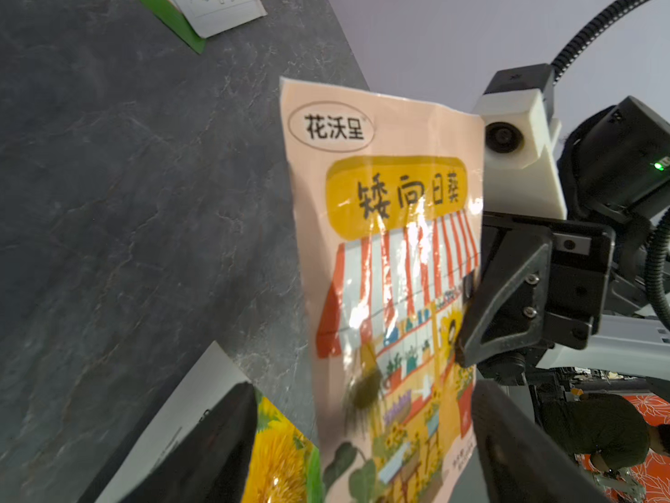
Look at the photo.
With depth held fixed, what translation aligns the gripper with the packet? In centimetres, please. 0.7 cm right and 6.5 cm up
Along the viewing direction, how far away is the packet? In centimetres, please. 8.8 cm
